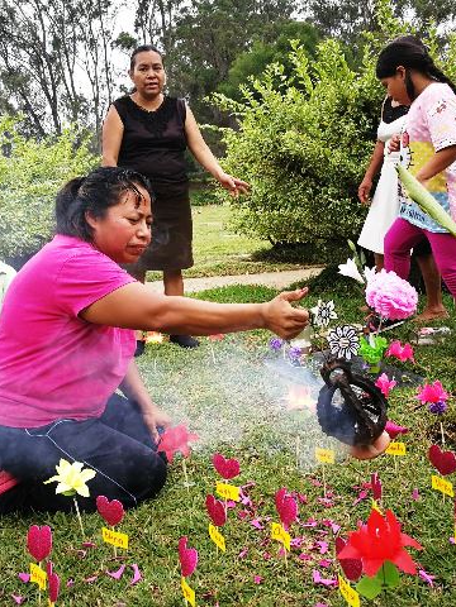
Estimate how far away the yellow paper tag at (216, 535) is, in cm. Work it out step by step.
Edge pixels: (208, 524), (224, 551)
True size: about 8.6 cm
Size in the image = sqrt((224 - 208)^2 + (551 - 524)^2) = 31 px
Focal length: about 620 px
Distance from the camera = focal length * true size / size in the image = 620 * 8.6 / 31 = 172.0 cm
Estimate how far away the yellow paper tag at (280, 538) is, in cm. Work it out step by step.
Edge pixels: (270, 525), (291, 544)
True size: about 7.6 cm
Size in the image = sqrt((291 - 270)^2 + (544 - 525)^2) = 28 px
Distance from the camera = focal length * true size / size in the image = 620 * 7.6 / 28 = 168.3 cm
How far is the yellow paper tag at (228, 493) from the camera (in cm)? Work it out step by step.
Edge pixels: (215, 491), (240, 491)
True size: about 7.4 cm
Size in the image = 240 - 215 = 25 px
Distance from the camera = focal length * true size / size in the image = 620 * 7.4 / 25 = 183.5 cm
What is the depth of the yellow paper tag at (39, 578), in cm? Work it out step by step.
Edge pixels: (40, 562), (40, 590)
True size: about 6.9 cm
Size in the image = 590 - 562 = 28 px
Distance from the camera = focal length * true size / size in the image = 620 * 6.9 / 28 = 152.8 cm
